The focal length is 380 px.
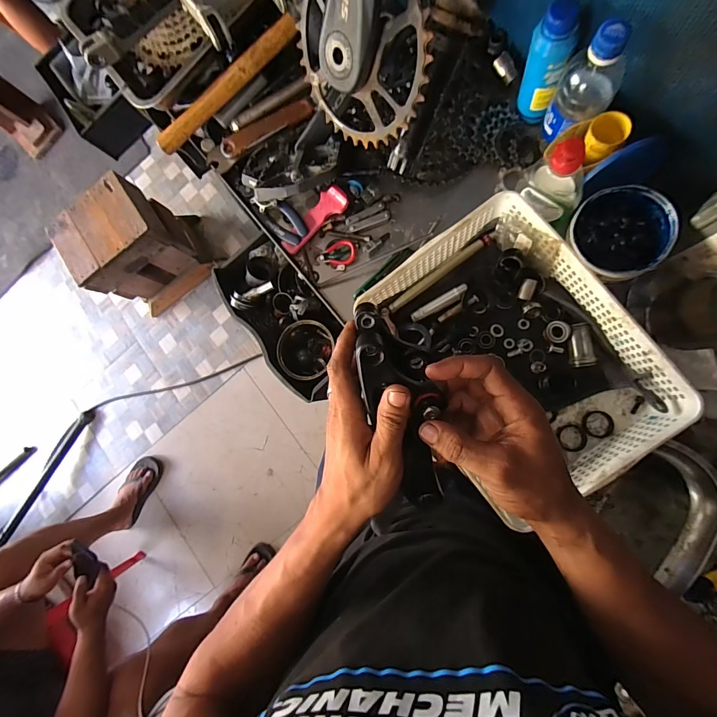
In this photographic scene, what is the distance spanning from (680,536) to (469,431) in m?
0.35

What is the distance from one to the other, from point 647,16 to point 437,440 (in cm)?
45.3

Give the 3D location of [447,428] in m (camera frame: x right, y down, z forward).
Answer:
(0.068, 0.053, 0.285)

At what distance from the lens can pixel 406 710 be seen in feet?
0.68

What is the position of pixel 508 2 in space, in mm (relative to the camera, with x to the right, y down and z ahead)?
(191, -453, 480)

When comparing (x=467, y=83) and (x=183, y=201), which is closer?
(x=467, y=83)

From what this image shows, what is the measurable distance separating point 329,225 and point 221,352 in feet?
3.56

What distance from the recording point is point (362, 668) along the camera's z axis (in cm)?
23.8

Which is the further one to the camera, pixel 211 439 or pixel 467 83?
pixel 211 439

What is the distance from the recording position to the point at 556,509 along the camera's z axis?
0.27 metres

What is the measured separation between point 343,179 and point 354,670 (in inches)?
21.87

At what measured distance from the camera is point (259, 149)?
56.8cm

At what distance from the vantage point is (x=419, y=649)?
0.25 metres

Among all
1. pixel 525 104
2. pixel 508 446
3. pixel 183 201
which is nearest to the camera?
pixel 508 446

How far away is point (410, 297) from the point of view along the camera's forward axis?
52.2cm

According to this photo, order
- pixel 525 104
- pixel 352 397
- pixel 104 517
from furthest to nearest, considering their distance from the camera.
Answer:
pixel 104 517 → pixel 525 104 → pixel 352 397

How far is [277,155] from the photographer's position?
574mm

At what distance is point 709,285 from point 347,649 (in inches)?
18.69

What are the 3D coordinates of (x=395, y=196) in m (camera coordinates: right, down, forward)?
(0.055, -0.238, 0.553)

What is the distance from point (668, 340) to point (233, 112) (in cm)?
68.1

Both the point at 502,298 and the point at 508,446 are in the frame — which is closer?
the point at 508,446

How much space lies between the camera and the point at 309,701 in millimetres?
219

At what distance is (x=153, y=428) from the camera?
153.3 centimetres
